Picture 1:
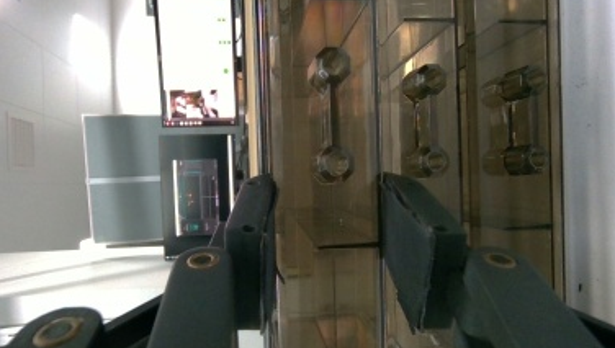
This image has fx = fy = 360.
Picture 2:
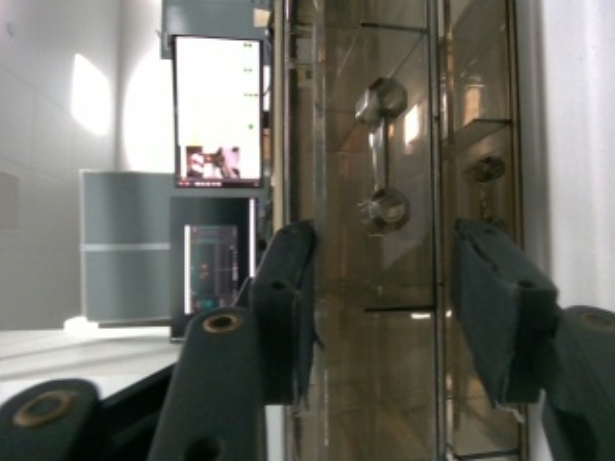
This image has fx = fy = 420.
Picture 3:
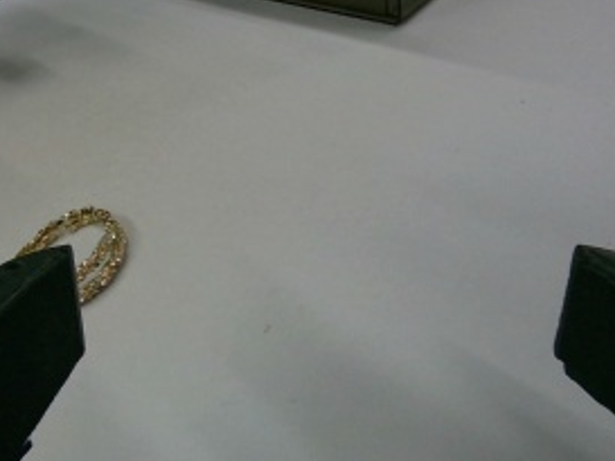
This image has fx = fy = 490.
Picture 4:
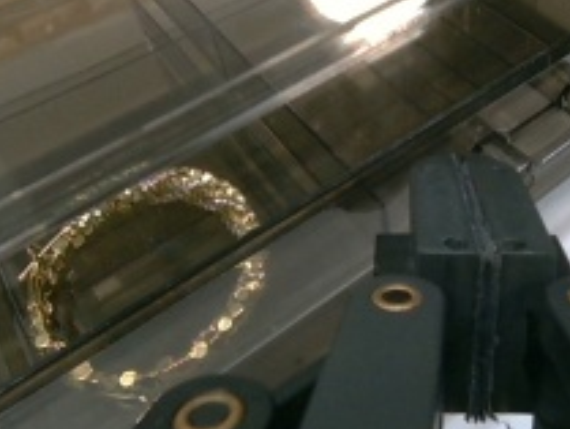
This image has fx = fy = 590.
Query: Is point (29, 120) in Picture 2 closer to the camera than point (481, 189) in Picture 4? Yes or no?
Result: No.
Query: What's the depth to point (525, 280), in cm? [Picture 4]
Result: 7.5cm.
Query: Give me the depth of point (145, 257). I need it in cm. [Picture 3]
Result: 17.2cm.
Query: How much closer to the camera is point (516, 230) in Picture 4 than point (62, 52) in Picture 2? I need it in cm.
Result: 300.9cm.
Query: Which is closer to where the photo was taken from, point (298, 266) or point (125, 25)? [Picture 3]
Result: Point (298, 266).
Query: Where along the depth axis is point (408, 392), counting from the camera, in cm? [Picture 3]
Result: 12.7cm.
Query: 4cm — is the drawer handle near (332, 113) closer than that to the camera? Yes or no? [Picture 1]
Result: No.
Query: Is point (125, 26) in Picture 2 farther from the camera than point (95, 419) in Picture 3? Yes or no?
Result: Yes.
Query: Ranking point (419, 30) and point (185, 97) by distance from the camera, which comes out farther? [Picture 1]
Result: Point (185, 97).
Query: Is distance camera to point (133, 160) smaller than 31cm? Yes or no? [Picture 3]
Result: Yes.
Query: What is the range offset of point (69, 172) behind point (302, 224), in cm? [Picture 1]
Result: 271.5cm.
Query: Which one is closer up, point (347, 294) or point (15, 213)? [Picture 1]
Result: Point (347, 294).
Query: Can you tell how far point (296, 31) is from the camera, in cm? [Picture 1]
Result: 9.4cm.
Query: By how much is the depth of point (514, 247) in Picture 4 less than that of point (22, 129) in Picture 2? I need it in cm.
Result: 271.7cm.
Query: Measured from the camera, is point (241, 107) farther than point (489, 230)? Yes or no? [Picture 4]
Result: Yes.
